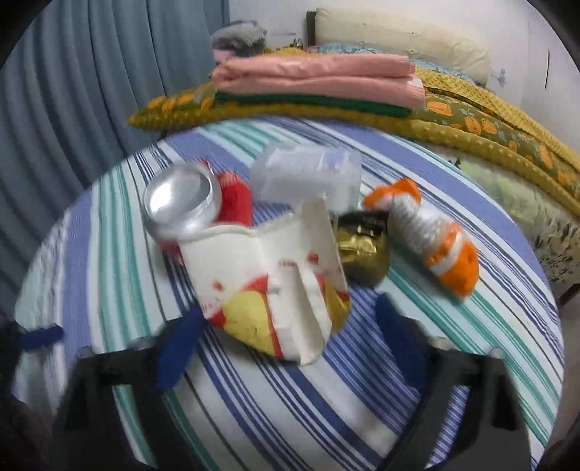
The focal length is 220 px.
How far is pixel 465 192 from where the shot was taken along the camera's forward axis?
0.639 ft

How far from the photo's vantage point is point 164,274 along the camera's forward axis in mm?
148

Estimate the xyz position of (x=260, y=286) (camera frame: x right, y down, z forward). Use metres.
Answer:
(-0.014, 0.022, 0.105)

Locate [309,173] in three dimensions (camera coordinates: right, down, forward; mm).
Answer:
(15, -50, 164)

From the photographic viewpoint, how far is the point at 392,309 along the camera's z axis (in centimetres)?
9.7

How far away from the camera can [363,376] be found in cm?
10.0

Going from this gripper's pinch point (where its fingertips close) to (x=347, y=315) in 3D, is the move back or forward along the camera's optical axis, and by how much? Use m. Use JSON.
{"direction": "back", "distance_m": 0.027}

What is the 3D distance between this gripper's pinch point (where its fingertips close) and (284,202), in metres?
0.090

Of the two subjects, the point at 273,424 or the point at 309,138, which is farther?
the point at 309,138

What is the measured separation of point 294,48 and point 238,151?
1266mm

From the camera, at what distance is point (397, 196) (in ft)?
0.456

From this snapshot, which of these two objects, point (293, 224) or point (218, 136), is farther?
point (218, 136)

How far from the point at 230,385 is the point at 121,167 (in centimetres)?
36.2

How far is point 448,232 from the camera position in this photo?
11.2 centimetres

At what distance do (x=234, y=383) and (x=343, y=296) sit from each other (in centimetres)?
7.7

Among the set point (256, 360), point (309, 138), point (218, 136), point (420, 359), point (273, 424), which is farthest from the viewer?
point (218, 136)

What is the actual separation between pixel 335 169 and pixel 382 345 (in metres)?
0.128

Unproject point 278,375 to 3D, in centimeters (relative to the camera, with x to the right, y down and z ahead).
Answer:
(-0.6, 7.4, 10.4)

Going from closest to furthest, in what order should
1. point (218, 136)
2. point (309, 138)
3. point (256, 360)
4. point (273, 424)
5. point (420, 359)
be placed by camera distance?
point (420, 359) < point (273, 424) < point (256, 360) < point (309, 138) < point (218, 136)

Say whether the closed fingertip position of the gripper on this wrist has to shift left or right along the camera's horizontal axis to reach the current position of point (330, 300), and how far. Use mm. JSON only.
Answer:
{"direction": "right", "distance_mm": 19}

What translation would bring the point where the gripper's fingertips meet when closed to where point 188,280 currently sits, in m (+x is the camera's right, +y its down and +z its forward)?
(-0.073, -0.007, 0.016)

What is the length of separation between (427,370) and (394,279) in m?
0.086

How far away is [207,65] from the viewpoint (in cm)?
121.9

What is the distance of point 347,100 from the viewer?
0.283 m

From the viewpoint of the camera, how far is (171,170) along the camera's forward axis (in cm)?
13.6

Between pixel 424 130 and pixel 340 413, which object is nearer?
pixel 340 413

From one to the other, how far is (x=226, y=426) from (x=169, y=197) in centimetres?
14.0
